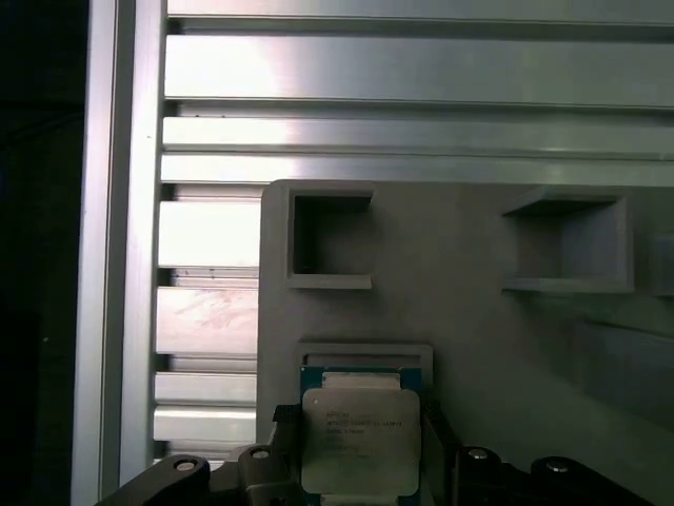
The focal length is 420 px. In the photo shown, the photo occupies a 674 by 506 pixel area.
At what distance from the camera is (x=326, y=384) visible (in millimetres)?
153

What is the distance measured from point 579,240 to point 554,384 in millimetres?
64

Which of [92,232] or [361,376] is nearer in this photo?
[361,376]

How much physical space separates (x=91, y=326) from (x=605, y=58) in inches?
10.69

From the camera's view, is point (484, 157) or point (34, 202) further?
point (34, 202)

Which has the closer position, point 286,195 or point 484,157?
point 286,195

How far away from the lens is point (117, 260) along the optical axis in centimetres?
19.5

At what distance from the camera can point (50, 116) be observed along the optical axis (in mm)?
1046

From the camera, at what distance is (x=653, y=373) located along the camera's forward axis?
0.460 feet

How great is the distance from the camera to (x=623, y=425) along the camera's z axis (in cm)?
18.3

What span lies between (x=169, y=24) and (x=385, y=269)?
0.512 feet

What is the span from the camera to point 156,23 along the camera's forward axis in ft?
0.65

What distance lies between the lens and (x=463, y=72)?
19.5 cm

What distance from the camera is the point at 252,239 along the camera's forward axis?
194mm

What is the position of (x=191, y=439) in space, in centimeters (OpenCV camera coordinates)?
(-6.6, 8.4, 19.1)

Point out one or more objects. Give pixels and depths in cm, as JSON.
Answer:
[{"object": "cpu", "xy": [360, 444], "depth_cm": 14.9}]

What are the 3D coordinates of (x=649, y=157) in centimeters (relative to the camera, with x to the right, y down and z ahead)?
(14.7, -4.7, 19.4)

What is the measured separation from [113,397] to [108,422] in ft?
0.04
